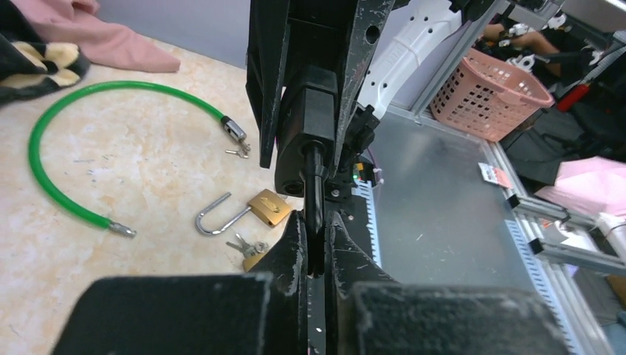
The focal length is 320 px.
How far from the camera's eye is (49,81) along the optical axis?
1.649 ft

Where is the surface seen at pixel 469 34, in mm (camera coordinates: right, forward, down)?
(353, 736, -333)

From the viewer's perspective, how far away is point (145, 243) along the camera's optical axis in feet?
1.340

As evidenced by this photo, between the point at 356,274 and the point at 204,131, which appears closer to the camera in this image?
the point at 356,274

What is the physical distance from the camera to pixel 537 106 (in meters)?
0.827

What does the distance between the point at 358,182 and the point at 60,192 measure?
463 millimetres

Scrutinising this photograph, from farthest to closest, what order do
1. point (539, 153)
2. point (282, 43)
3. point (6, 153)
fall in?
point (539, 153)
point (6, 153)
point (282, 43)

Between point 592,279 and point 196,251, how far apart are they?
2.690 feet

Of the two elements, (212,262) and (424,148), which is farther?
(424,148)

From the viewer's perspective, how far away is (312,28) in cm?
19.3

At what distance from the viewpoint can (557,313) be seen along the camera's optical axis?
588mm

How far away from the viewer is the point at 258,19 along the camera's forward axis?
0.548 feet

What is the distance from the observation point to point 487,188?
78.1 cm

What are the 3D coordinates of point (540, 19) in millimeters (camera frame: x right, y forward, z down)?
(582, 823, -412)

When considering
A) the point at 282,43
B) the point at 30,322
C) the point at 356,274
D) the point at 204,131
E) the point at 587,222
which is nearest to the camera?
the point at 356,274

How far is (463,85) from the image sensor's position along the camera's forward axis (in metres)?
0.822

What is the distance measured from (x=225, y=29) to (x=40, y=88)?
387 millimetres

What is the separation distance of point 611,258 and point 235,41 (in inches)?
39.41

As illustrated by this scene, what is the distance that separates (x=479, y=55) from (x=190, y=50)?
77.7 cm

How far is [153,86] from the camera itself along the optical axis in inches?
23.20

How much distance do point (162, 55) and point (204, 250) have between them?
0.429m

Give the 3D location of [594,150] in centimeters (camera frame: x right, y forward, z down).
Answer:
(261.9, 298.5, -25.6)

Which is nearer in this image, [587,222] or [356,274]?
[356,274]
